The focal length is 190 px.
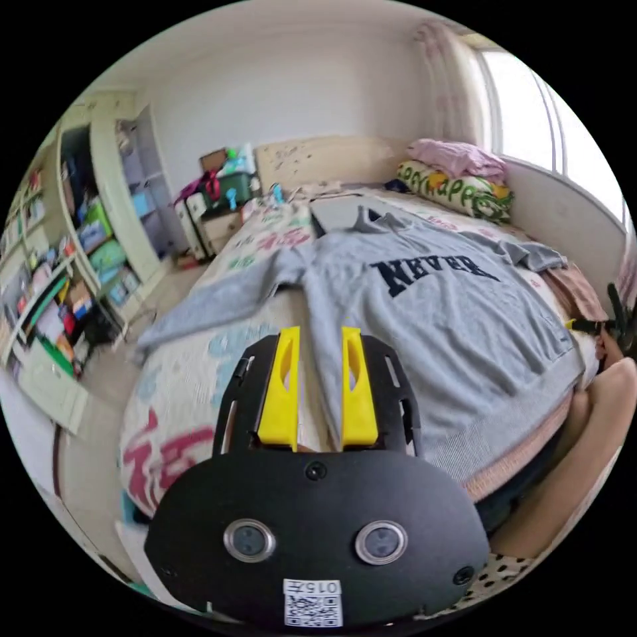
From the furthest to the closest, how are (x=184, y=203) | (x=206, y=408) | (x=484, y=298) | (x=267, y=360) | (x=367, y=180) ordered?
(x=367, y=180), (x=184, y=203), (x=484, y=298), (x=206, y=408), (x=267, y=360)

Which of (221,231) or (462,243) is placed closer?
(462,243)

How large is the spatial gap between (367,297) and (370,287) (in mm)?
34

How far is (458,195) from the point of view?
92.2 centimetres

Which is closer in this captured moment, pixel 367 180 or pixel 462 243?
pixel 462 243

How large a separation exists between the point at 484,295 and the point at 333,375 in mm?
402

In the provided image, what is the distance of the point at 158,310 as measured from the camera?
4.536 ft

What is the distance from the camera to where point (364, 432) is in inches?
2.43

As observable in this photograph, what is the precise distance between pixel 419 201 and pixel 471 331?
151.0 centimetres

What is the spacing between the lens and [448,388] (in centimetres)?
21.6

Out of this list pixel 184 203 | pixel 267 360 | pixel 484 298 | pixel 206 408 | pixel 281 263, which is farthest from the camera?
pixel 184 203

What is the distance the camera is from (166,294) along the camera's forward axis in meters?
1.581

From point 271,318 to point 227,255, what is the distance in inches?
20.28

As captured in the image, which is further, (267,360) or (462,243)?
(462,243)

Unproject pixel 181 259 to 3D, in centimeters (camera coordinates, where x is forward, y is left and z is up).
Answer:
(188.8, 176.8, 82.6)

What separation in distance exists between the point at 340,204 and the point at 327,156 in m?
1.160

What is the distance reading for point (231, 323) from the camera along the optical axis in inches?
15.36

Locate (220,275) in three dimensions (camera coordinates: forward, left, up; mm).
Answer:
(570, 342, 168)

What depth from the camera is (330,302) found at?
37.8 cm

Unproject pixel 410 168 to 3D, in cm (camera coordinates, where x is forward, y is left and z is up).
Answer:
(132.0, -88.3, 153.7)

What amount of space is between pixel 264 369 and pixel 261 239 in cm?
82.7

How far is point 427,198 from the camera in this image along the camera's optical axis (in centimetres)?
127.2

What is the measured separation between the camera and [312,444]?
0.672 feet
